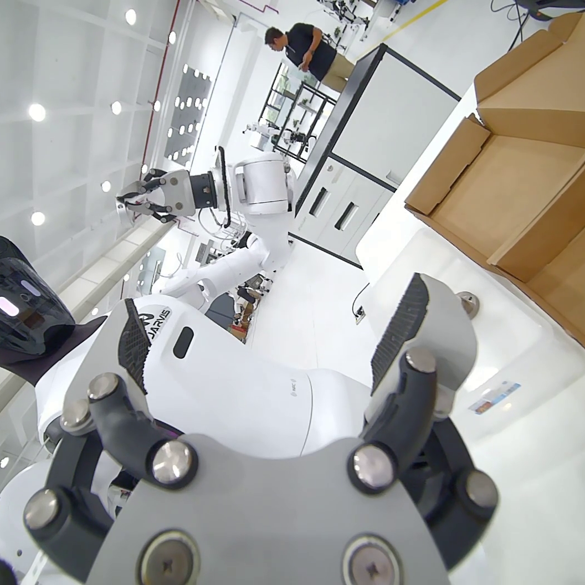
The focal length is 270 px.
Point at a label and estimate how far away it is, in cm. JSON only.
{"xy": [492, 396], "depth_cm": 34.2}
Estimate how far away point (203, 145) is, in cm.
643.9
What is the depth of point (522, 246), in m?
0.327
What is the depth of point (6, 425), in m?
4.253
